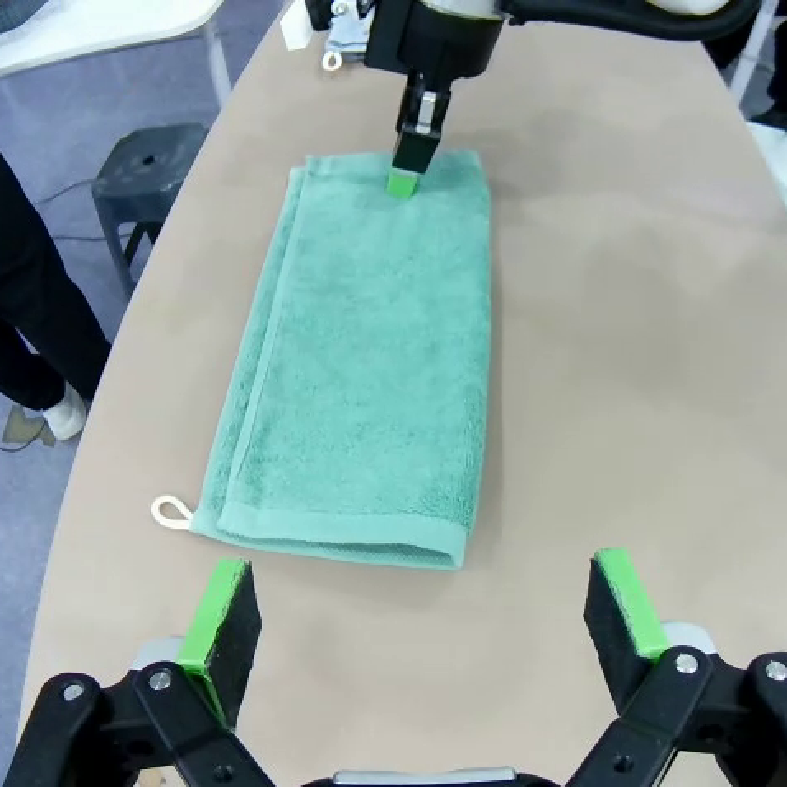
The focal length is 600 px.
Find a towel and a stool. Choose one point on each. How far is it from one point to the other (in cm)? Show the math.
Towel: pixel (376, 364), depth ≈ 41.1 cm
Stool: pixel (145, 173), depth ≈ 121.5 cm
Difference across the image ≈ 79.6 cm
Depth difference = 121.5 - 41.1 = 80.4 cm
Straight-line distance = √(difference across the image² + depth difference²) = √(79.6² + 80.4²) = 113.1 cm
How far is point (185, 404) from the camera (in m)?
0.398
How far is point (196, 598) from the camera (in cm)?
33.4
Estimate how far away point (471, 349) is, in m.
0.414
